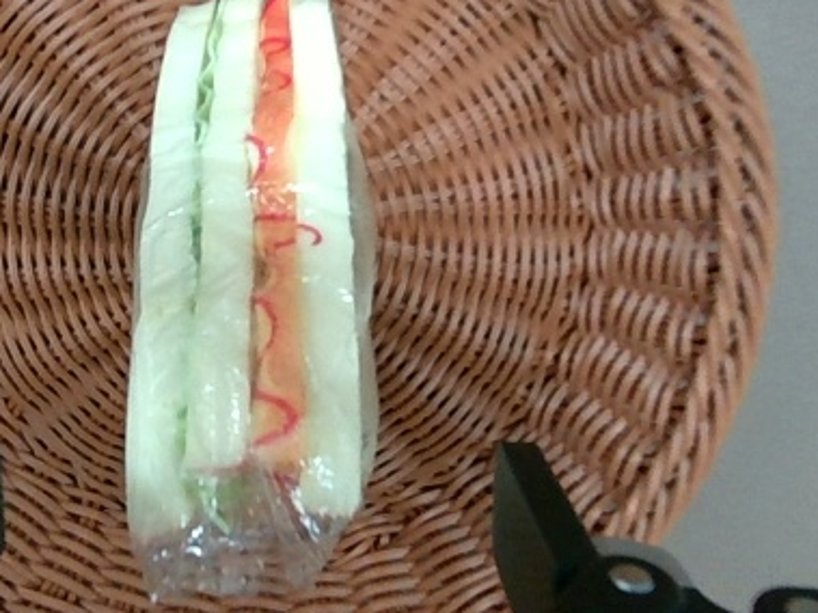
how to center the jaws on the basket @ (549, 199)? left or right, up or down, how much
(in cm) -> 8.7 cm right and 3.0 cm up
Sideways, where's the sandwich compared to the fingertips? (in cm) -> 0.2 cm left
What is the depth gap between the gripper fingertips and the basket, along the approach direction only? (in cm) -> 11.0 cm
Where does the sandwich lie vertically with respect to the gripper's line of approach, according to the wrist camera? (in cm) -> 2.8 cm up
